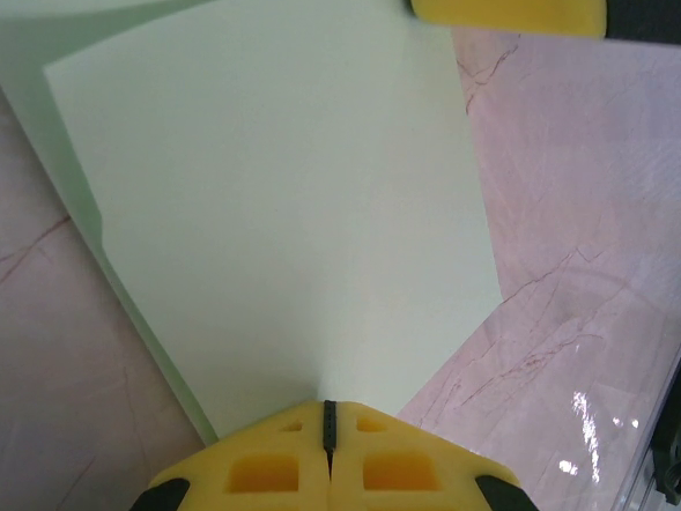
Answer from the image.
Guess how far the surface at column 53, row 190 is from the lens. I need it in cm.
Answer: 5.9 centimetres
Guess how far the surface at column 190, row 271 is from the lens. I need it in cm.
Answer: 7.3 centimetres
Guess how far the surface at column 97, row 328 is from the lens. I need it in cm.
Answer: 6.4 centimetres
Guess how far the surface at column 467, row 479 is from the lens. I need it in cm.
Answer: 6.2 centimetres
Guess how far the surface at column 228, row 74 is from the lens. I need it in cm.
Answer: 7.3 centimetres
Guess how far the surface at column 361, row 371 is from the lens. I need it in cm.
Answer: 10.2 centimetres
